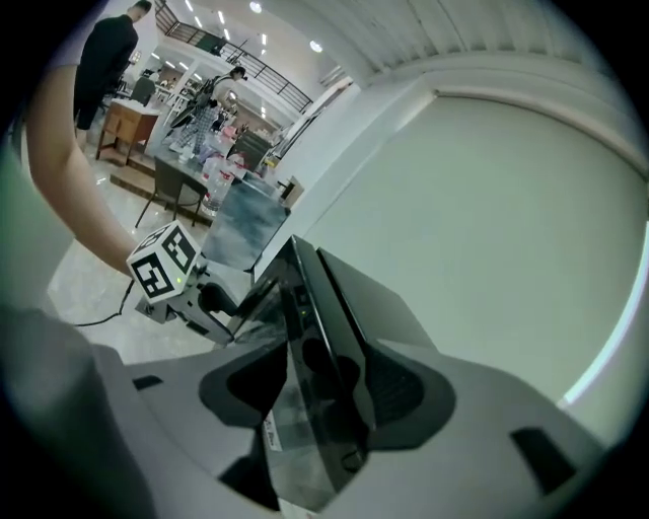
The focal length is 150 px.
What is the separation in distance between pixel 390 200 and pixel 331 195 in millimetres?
548

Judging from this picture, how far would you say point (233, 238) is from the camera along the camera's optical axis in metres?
1.208

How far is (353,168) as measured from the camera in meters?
1.129

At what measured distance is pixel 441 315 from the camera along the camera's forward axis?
1.616ft

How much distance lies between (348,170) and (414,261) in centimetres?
90.8

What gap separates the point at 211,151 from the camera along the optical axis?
5.300ft

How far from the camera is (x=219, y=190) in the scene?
1383mm

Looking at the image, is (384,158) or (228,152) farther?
(228,152)

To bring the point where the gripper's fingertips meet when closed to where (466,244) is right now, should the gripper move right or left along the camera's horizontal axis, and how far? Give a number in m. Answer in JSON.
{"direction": "right", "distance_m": 0.589}

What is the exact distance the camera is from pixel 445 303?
1.629 ft

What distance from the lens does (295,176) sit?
1574 mm

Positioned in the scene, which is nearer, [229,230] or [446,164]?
[446,164]

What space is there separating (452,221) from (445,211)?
67mm

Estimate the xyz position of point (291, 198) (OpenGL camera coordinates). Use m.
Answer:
(-0.308, 0.570, -1.303)

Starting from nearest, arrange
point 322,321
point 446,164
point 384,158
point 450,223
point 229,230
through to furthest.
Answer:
point 322,321, point 450,223, point 446,164, point 384,158, point 229,230

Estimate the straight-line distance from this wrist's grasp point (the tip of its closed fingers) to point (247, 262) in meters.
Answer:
1.529

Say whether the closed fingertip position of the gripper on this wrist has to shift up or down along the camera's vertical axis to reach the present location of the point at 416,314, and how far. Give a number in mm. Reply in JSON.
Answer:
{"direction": "down", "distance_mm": 171}

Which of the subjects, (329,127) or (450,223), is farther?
(329,127)

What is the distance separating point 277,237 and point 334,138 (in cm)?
114.2

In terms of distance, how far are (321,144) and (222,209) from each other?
4.059ft

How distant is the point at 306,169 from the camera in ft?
4.676

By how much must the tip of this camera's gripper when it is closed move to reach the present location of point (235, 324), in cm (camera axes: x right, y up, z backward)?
(-13.6, -4.8, -10.6)

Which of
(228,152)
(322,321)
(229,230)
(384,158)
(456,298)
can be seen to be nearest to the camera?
(322,321)

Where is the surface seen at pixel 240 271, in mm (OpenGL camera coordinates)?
(-875, -102, -1457)

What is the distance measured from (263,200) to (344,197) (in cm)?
64.4

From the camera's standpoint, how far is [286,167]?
2117mm

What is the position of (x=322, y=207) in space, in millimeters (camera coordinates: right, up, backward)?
(-23, 467, -1277)
